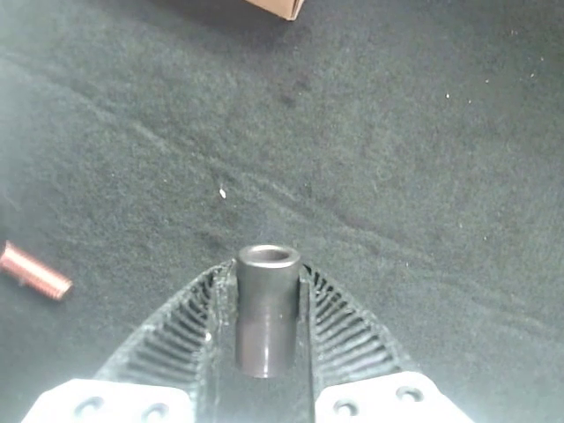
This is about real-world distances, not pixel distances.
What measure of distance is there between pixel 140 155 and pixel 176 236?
0.04 meters

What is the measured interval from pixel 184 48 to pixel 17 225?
0.336ft

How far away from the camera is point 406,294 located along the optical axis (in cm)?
17.6

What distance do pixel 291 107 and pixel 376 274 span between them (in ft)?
0.28

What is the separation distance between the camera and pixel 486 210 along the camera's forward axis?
185 millimetres

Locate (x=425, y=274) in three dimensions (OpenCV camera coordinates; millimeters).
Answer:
(59, 28, 178)

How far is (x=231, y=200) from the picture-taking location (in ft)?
0.57

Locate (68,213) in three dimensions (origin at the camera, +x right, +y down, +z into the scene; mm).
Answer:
(-92, 1, 164)

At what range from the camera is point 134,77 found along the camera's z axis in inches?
6.87

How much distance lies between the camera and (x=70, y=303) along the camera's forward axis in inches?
6.29

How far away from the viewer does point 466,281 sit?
0.18 metres

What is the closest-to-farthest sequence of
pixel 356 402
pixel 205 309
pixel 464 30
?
pixel 356 402
pixel 205 309
pixel 464 30

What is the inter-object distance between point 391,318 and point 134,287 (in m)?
0.11

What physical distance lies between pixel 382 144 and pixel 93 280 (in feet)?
0.45

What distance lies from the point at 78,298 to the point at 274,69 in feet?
0.42

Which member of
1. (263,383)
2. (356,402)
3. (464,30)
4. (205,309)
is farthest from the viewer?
(464,30)

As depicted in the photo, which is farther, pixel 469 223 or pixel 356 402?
pixel 469 223

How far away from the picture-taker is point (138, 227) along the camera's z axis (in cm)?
16.7

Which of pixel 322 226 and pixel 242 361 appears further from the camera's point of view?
pixel 322 226

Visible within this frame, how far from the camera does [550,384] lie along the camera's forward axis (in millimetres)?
178

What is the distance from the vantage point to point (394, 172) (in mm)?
183

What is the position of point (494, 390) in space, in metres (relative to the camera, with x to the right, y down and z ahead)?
(0.089, 0.079, 0.175)

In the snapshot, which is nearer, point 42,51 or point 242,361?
point 242,361
